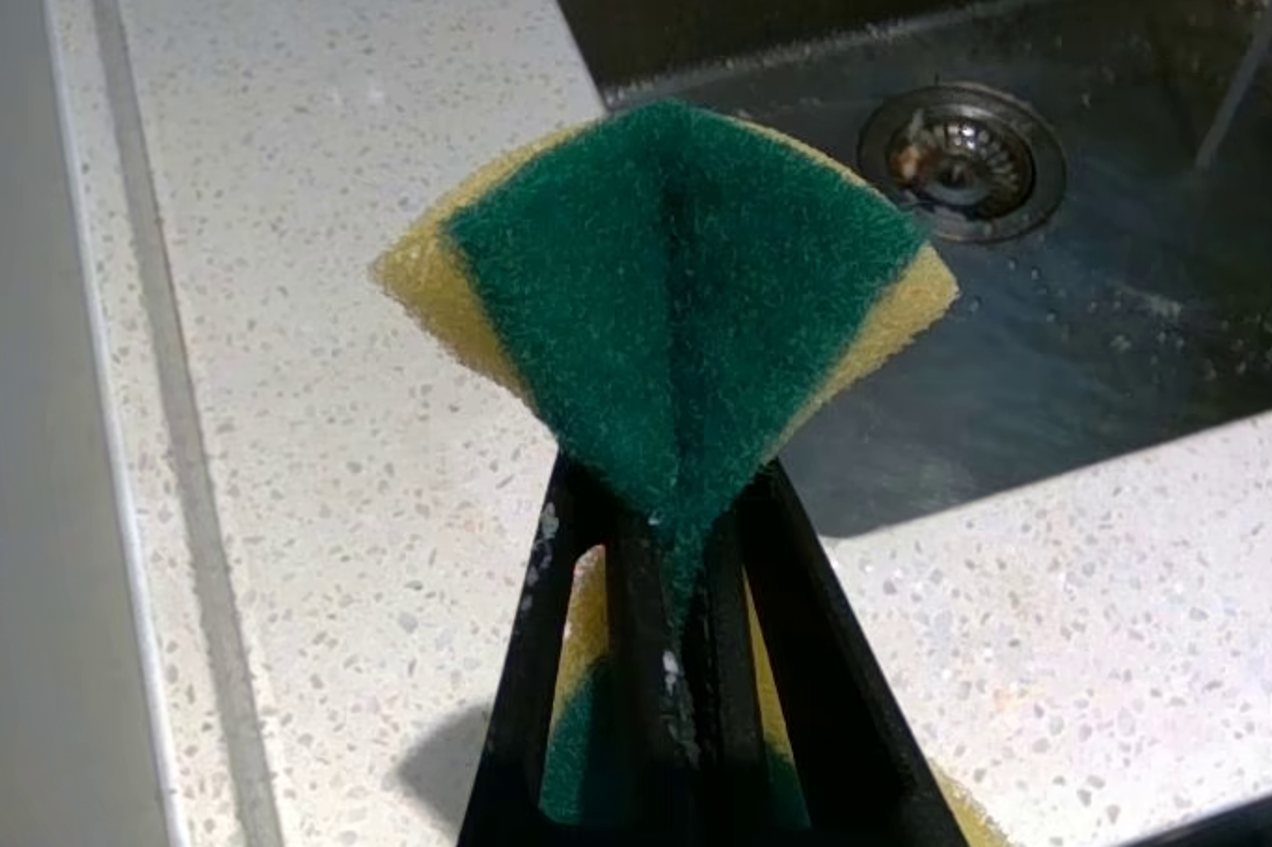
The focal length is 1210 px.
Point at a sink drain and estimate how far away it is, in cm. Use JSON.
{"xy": [965, 164], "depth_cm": 69.6}
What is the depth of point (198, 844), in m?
0.27
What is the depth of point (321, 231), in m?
0.40
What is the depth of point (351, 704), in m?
0.32
